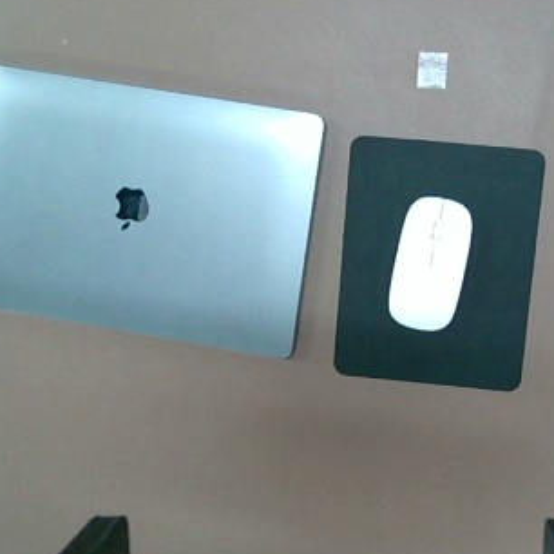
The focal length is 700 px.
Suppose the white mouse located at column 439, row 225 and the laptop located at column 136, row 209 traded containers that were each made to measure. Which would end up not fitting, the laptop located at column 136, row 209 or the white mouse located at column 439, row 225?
the laptop
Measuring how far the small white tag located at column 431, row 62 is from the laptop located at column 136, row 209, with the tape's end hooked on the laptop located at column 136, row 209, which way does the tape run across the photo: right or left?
right
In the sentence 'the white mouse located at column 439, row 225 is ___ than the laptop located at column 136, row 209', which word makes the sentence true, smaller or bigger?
smaller
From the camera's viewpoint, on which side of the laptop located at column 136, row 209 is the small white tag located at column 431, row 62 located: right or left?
right
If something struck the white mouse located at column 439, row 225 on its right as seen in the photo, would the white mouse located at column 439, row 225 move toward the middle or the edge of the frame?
the middle
